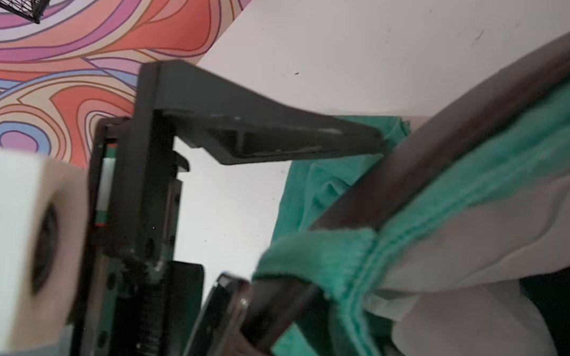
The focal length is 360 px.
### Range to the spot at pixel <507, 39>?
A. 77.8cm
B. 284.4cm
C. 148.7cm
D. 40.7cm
D

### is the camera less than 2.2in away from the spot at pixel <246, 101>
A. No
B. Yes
A

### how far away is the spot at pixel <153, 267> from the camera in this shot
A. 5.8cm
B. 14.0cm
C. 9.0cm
B

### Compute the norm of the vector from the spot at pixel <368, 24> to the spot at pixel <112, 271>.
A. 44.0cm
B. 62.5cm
A

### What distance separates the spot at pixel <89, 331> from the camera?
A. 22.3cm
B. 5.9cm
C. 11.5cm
C

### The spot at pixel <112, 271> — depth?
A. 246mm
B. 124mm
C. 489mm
B

